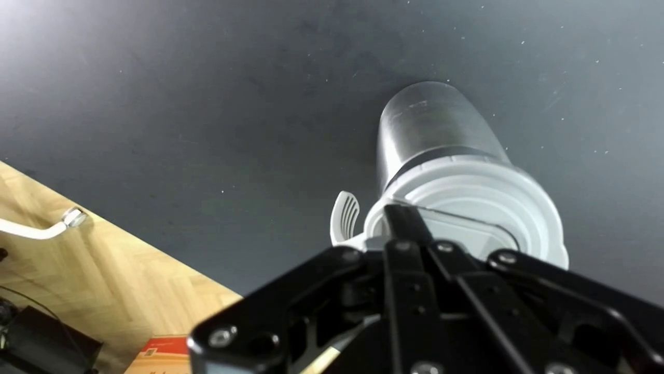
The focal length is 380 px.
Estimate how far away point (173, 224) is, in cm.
49.2
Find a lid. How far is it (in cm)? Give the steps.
Position in the image: (487, 208)
Edges: (386, 189), (561, 222)
Apparent span = sqrt((561 - 386)^2 + (222 - 189)^2) = 178 px
Physical span ≈ 7.8 cm
Distance from the camera = focal length * physical span / apparent span = 380 * 7.8 / 178 = 16.7 cm
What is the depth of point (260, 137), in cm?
43.0
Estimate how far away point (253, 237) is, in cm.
48.5
